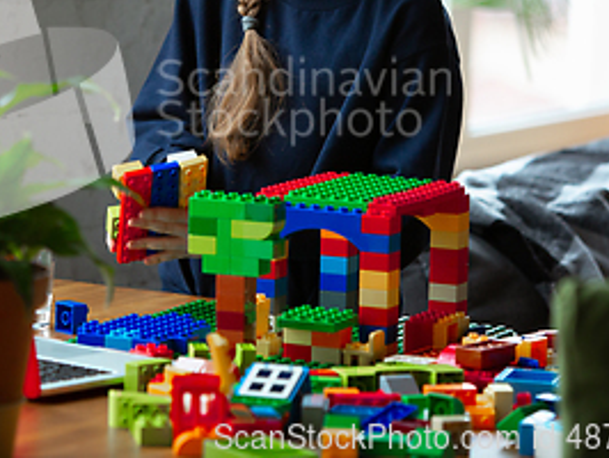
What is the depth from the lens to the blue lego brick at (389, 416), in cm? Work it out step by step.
Edge pixels: (360, 424), (416, 405)
Actual span parallel to the image plane ≈ 4.0 cm
Span in pixels = √((416 - 360)² + (424 - 405)²) = 59 px
Focal length ≈ 3150 px
Depth = focal length · actual span / span in pixels = 3150 · 4.0 / 59 = 213.6 cm
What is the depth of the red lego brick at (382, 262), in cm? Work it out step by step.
Edge pixels: (359, 261), (400, 261)
Actual span parallel to the image plane ≈ 2.9 cm
Span in pixels = 400 - 359 = 41 px
Depth = focal length · actual span / span in pixels = 3150 · 2.9 / 41 = 222.8 cm
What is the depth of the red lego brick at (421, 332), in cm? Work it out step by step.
Edge pixels: (425, 310), (425, 352)
Actual span parallel to the image plane ≈ 3.0 cm
Span in pixels = 352 - 310 = 42 px
Depth = focal length · actual span / span in pixels = 3150 · 3.0 / 42 = 225.0 cm
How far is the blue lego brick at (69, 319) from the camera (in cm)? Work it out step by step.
Edge pixels: (54, 312), (88, 312)
Actual span parallel to the image plane ≈ 2.5 cm
Span in pixels = 88 - 54 = 34 px
Depth = focal length · actual span / span in pixels = 3150 · 2.5 / 34 = 231.6 cm
